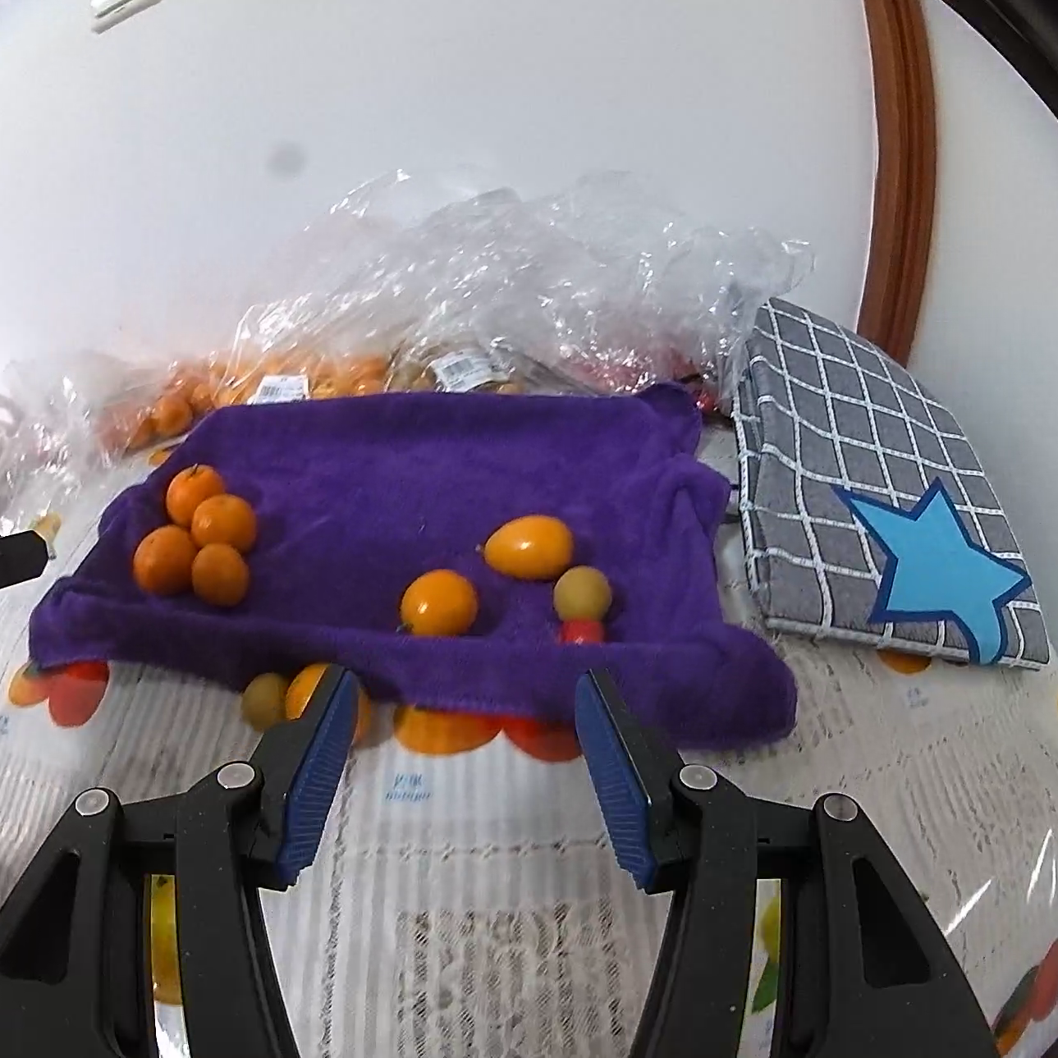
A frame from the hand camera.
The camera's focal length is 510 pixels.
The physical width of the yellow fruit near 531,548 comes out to 1.2 inches.
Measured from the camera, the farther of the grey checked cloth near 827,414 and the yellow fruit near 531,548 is the grey checked cloth.
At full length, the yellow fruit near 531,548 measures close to 1.7 inches.
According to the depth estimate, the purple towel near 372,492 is 12.3 inches from the camera.
